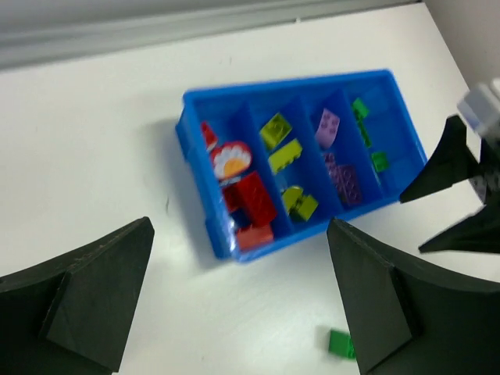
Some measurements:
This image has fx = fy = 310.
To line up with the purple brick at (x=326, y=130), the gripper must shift right.
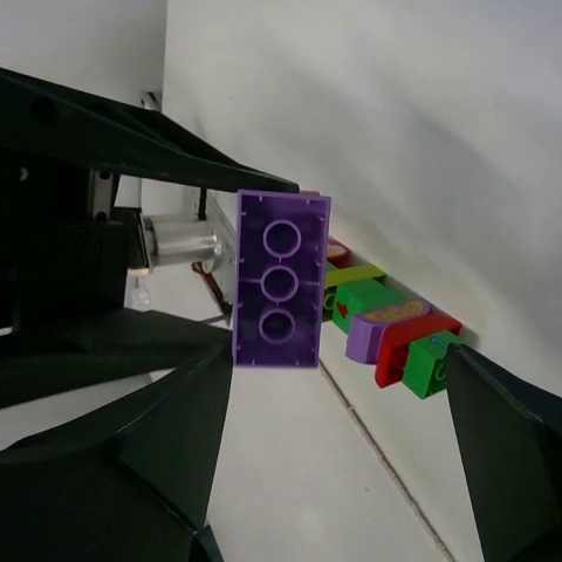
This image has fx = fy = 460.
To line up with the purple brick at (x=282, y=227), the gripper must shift left.
